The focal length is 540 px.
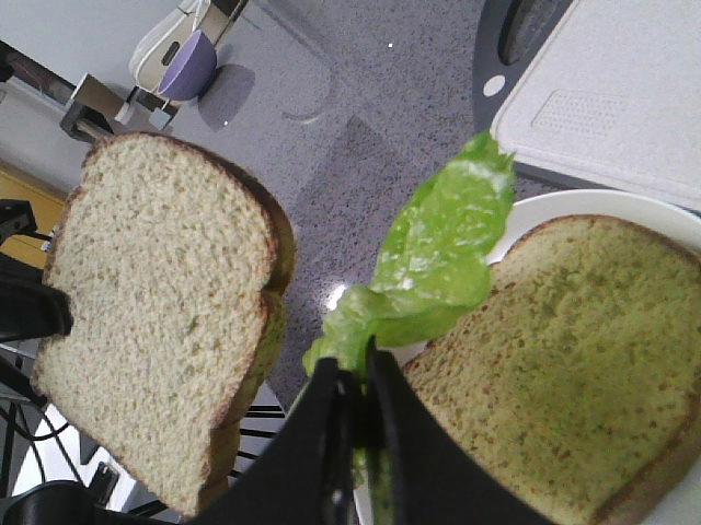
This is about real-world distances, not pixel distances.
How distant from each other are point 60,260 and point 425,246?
0.588 feet

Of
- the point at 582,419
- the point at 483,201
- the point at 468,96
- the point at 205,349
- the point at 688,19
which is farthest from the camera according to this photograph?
the point at 468,96

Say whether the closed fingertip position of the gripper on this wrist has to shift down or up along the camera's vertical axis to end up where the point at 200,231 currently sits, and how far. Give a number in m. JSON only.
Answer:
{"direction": "up", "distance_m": 0.039}

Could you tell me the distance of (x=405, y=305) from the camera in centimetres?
12.6

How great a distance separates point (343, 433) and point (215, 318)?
0.121 metres

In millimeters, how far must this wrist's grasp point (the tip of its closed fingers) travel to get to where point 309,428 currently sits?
34

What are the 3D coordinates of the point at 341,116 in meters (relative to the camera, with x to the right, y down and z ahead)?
(-0.006, -0.125, 0.504)

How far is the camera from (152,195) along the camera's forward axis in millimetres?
216

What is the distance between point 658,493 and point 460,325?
0.094m

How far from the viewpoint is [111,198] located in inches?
8.82

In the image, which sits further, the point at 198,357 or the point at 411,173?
the point at 411,173

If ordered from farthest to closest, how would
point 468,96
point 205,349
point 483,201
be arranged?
point 468,96 > point 205,349 > point 483,201

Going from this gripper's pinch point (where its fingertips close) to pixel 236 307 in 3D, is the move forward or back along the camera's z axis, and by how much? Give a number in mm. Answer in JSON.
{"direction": "forward", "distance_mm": 88}

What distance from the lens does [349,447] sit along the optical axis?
3.93 inches

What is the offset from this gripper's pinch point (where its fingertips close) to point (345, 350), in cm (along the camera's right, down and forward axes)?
(-0.3, -0.8, 0.9)

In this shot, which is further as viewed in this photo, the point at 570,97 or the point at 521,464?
the point at 570,97

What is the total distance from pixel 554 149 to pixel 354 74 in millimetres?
288

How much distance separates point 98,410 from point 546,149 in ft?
0.828

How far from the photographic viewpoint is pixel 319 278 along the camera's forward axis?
0.402 meters

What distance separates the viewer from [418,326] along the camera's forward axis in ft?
0.411

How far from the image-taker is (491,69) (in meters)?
0.354

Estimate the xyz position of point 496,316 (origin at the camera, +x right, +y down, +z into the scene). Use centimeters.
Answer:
(6.3, 2.8, 22.9)

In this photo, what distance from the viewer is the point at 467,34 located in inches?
16.27

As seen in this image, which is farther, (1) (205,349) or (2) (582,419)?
(1) (205,349)

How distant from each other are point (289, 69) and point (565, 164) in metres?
0.474

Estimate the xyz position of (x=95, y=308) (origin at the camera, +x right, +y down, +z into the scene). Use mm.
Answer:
(-107, 25, 231)

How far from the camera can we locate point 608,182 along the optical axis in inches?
9.87
